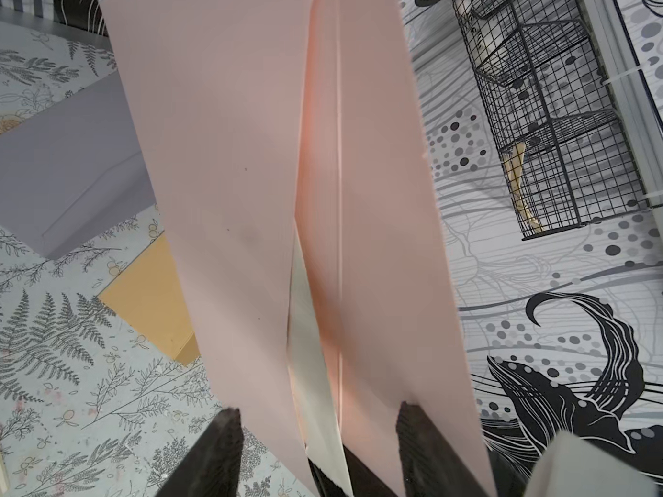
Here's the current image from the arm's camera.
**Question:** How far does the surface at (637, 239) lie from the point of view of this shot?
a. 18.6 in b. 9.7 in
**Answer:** a.

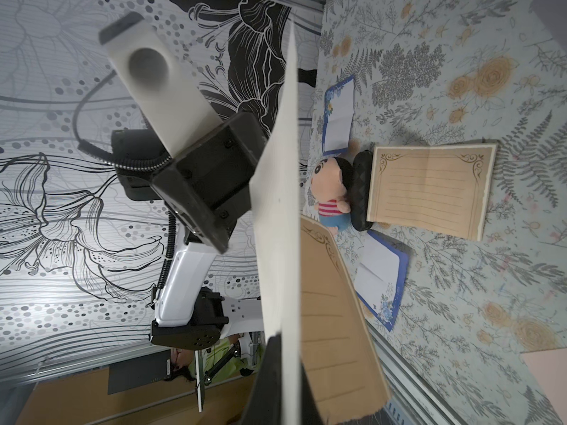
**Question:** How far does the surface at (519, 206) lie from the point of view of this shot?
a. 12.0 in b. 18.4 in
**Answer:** a.

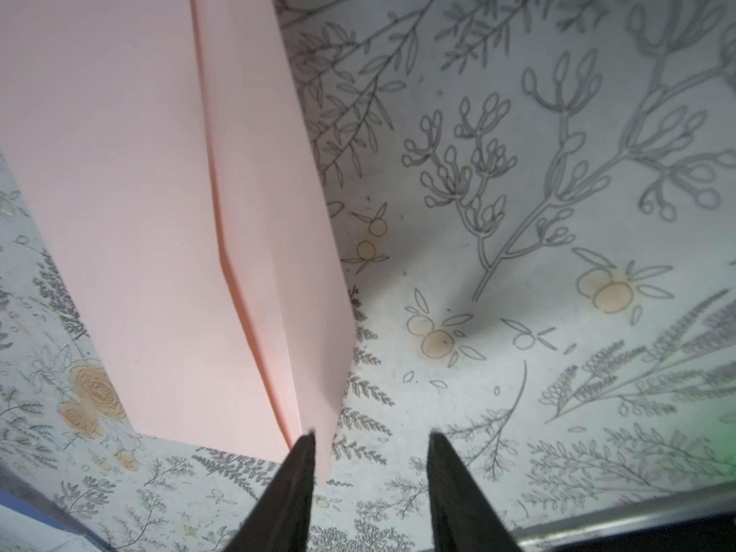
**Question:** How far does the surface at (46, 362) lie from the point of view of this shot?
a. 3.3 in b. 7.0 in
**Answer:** b.

